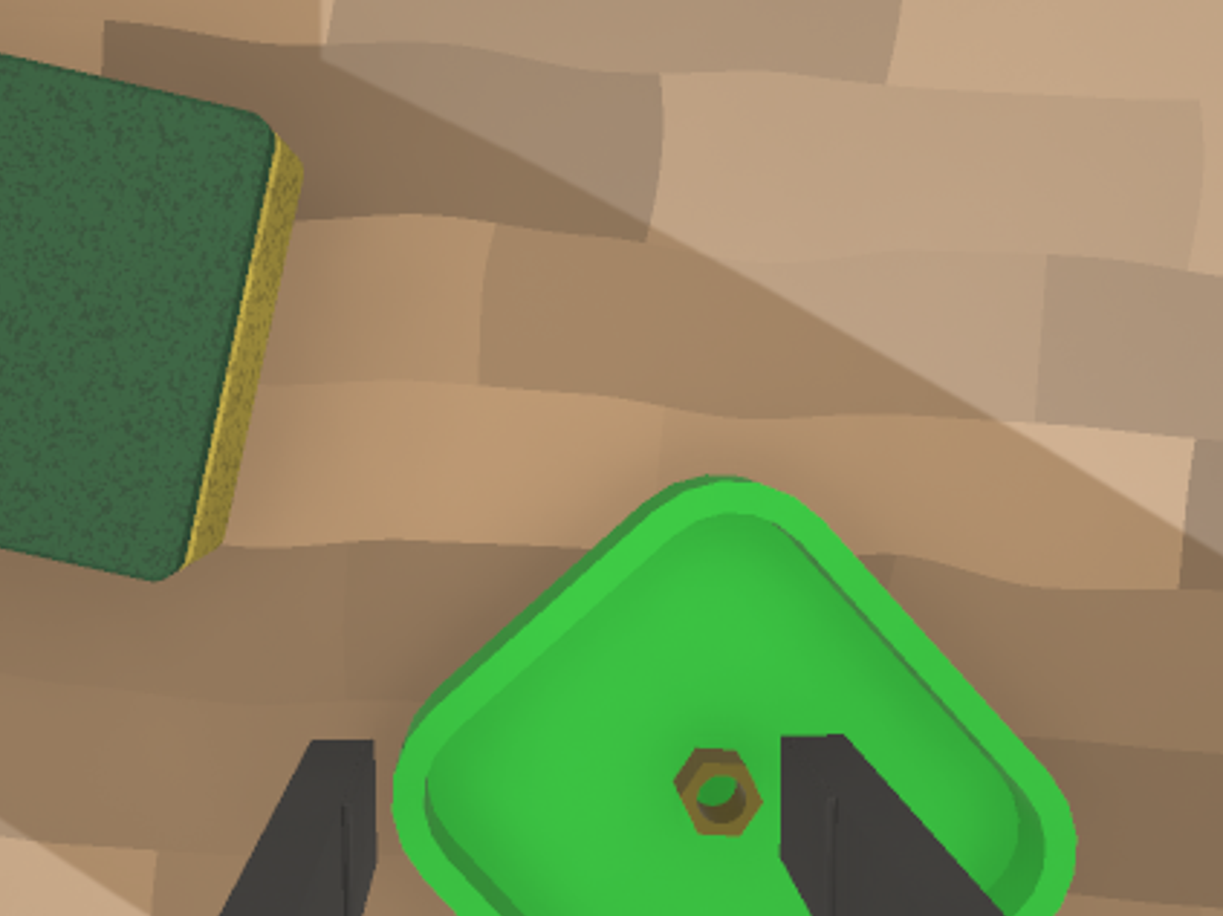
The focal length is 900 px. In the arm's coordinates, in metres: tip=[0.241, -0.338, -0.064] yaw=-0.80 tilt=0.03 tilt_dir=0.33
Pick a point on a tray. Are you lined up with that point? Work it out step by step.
Tray: pixel (611, 824)
Spot straight below the gripper: (568, 747)
Offset right in the image ≈ 0.007 m
Offset up in the image ≈ -0.014 m
Image right, in the arm's axes = (cos(yaw), sin(yaw)) = (cos(-0.80), sin(-0.80)) = (0.697, -0.717)
Image up, in the arm's axes = (-sin(yaw), cos(yaw)) = (0.717, 0.697)
Move = offset right × image right + offset up × image up = 0.007 × (0.697, -0.717) + (-0.014) × (0.717, 0.697) = (-0.005, -0.015) m
New position = tip + move = (0.241, -0.338) + (-0.005, -0.015) = (0.236, -0.353) m
Distance to move = √((-0.005)² + (-0.015)²) = 0.016 m
Lined up (within 0.02 m)? 0.016 < 0.02, so yes
